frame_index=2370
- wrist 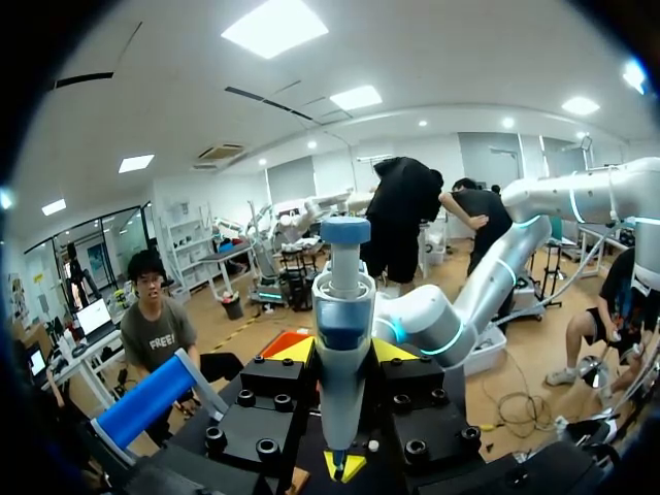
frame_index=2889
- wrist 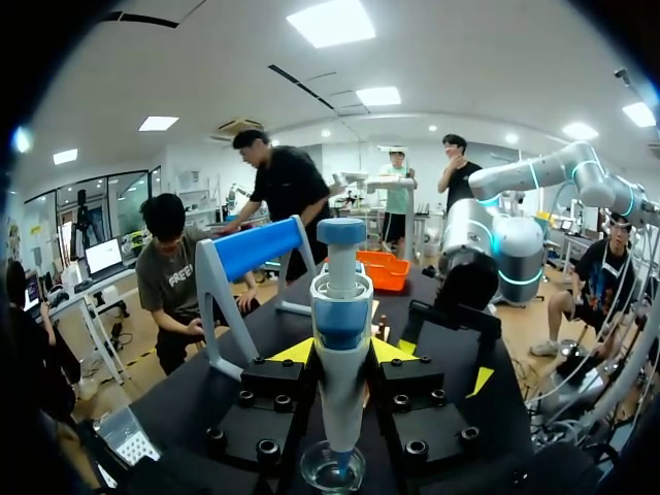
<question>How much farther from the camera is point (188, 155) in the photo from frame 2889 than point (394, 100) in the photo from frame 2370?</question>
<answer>3.3 ft.</answer>
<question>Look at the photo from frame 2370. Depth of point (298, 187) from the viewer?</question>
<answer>18.7 ft.</answer>
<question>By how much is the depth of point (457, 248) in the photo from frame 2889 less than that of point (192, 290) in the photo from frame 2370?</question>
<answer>11.7 ft.</answer>
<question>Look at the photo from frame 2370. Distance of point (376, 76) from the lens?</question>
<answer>6.0 ft.</answer>
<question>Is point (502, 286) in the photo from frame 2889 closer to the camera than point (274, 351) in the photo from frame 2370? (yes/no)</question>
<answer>Yes.</answer>
